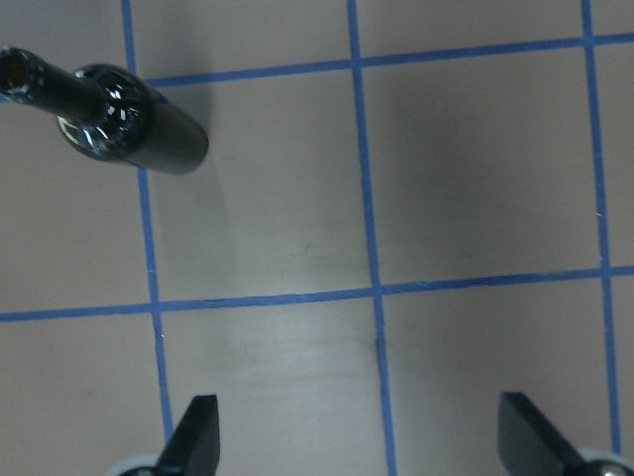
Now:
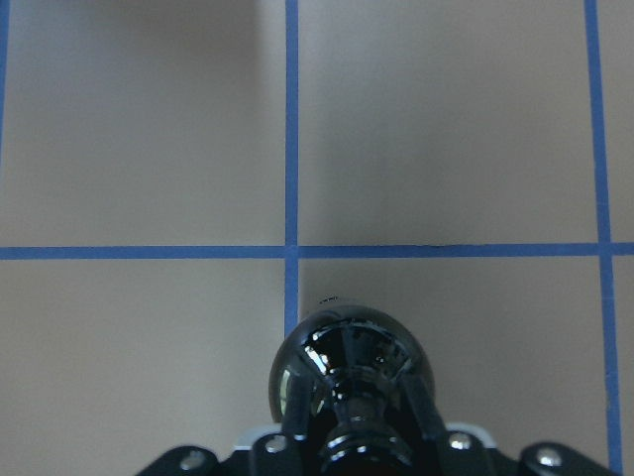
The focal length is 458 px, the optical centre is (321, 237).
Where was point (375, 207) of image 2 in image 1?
[192, 47]
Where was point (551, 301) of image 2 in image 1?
[321, 105]
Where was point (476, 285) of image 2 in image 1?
[267, 97]
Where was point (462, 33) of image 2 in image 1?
out of view
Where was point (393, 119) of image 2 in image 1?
out of view
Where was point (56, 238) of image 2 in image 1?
out of view
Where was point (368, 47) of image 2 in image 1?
out of view
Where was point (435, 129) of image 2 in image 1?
out of view
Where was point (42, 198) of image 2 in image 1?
out of view
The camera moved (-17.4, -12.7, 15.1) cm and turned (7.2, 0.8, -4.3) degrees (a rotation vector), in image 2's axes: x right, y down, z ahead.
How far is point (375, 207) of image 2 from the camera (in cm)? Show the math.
Match in image 1: (192, 47)
Lens distortion: small
Without the rotation = (192, 47) rotated by (-7.2, -0.8, 4.3) degrees = (203, 102)
Disparity in x = 203 - 375 = -172 px
Pixels from centre = 203 - 321 = -118 px
Depth = (focal length × move right - pixels from centre × move ahead) / disparity = (458 × (-17.4) - (-118) × 15.1) / (-172) = (-7969.2 - (-1781.8)) / (-172) = -6187.4 / (-172) = 36.0 cm
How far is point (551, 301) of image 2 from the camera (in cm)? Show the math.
Match in image 1: (321, 105)
Lens distortion: small
Without the rotation = (321, 105) rotated by (-7.2, -0.8, 4.3) degrees = (322, 166)
Disparity in x = 322 - 551 = -229 px
Pixels from centre = 322 - 321 = 1 px
Depth = (focal length × move right - pixels from centre × move ahead) / disparity = (458 × (-17.4) - 1 × 15.1) / (-229) = (-7969.2 - 15.1) / (-229) = -7984.3 / (-229) = 34.9 cm
